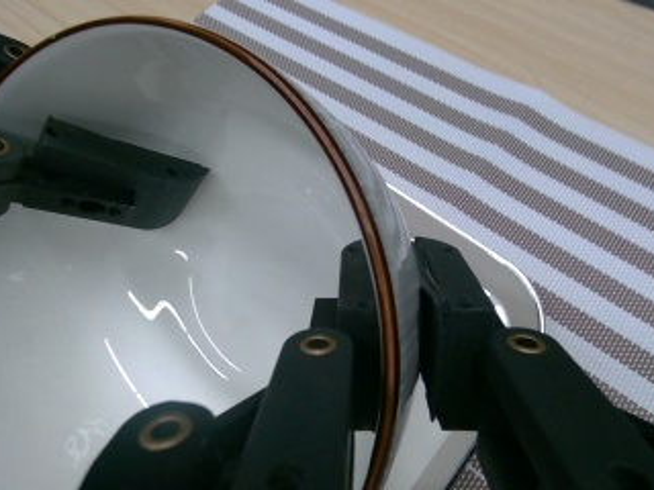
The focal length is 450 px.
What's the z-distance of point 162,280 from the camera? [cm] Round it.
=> 16 centimeters from the camera.
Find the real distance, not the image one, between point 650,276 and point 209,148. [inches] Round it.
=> The distance is about 8 inches.
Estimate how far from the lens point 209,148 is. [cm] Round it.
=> Roughly 12 centimeters.
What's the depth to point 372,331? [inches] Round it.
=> Roughly 3 inches from the viewpoint.
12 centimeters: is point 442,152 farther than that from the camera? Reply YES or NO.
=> YES
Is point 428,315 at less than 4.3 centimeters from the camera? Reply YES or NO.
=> NO
